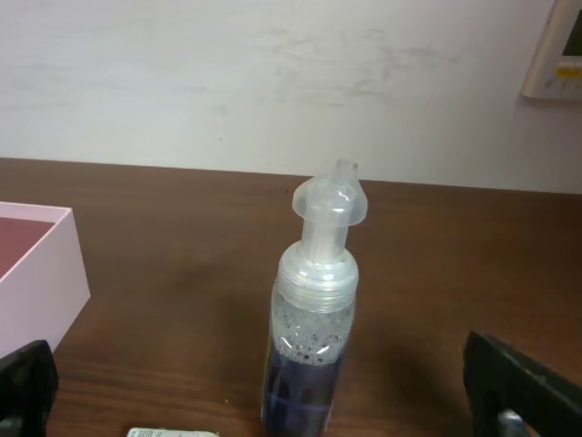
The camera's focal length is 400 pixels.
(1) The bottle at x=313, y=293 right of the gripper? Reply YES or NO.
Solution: YES.
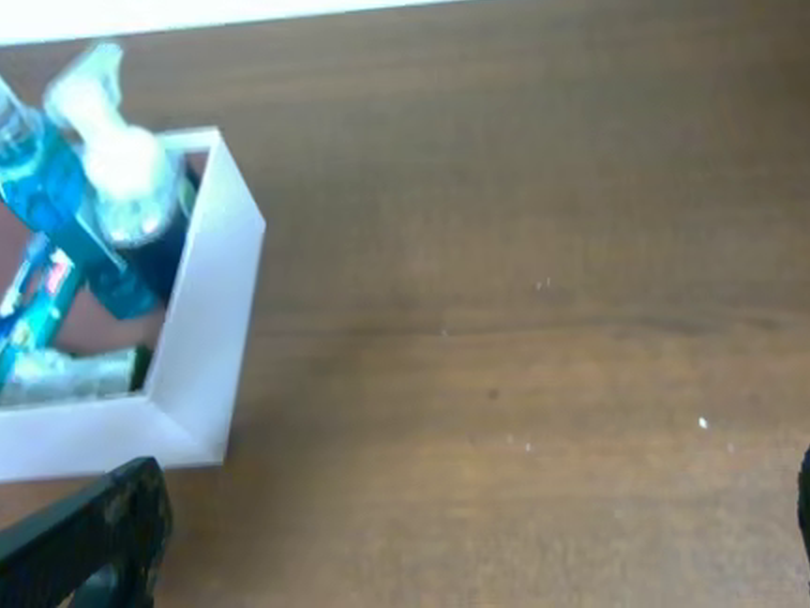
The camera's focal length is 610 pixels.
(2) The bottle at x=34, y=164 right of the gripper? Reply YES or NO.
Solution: NO.
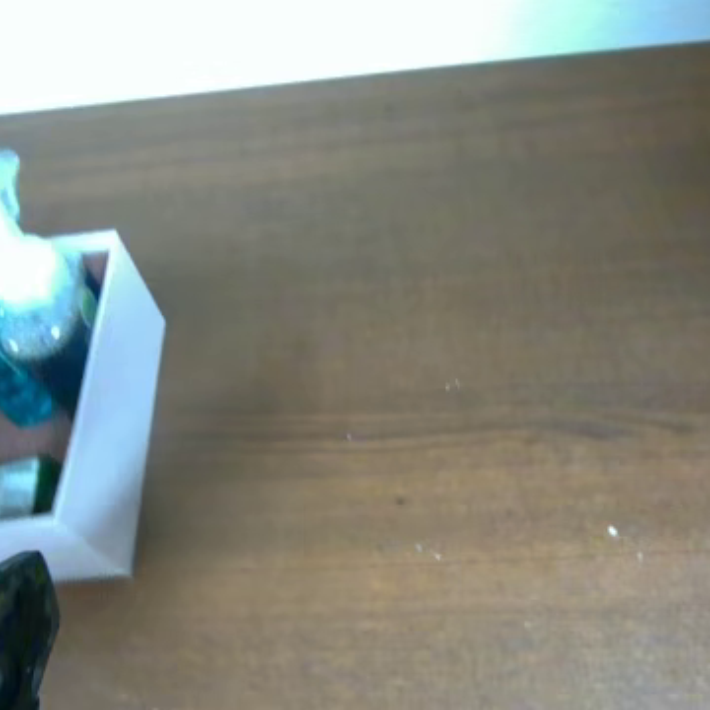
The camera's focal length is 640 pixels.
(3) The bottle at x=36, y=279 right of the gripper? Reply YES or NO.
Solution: NO.
